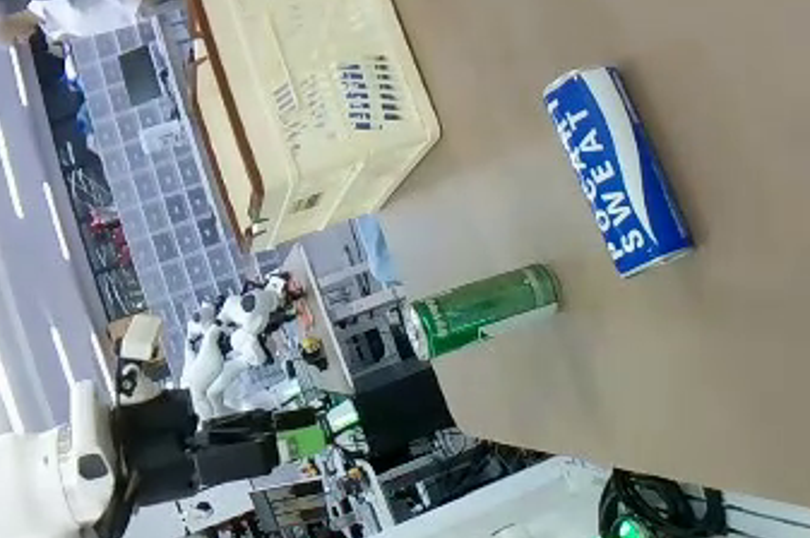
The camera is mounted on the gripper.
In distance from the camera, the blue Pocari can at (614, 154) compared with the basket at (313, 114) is closer.
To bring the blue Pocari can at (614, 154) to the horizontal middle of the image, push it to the left.
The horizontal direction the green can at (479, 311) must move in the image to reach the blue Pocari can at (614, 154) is right.
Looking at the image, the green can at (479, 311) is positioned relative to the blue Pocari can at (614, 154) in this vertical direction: down.
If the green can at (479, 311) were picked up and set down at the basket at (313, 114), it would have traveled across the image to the left.
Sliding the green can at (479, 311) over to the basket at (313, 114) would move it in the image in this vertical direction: up.
